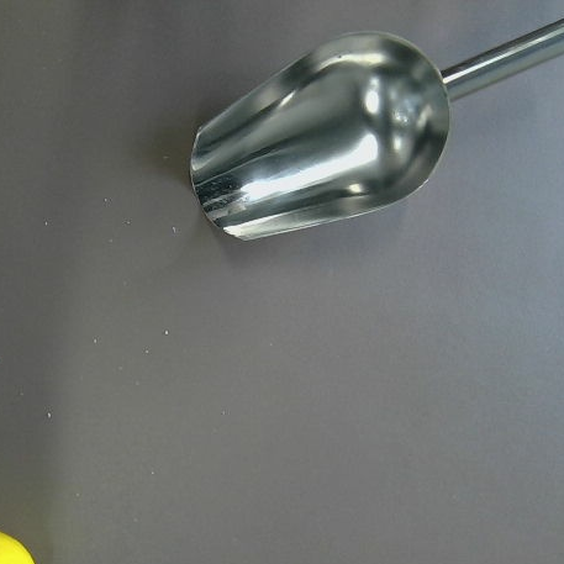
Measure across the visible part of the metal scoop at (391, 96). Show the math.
True span ≈ 8.7 cm
Edges: (358, 34), (432, 171)
Apparent span = √((432 - 358)² + (171 - 34)²) = 156 px
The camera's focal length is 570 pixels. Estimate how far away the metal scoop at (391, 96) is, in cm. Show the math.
Depth = focal length × true span / apparent span = 570 × 8.7 / 156 = 31.8 cm
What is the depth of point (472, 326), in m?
0.374
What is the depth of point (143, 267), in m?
0.346
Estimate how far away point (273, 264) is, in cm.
35.6
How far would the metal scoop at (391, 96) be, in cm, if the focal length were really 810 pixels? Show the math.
Depth = focal length × true span / apparent span = 810 × 8.7 / 156 = 45.2 cm
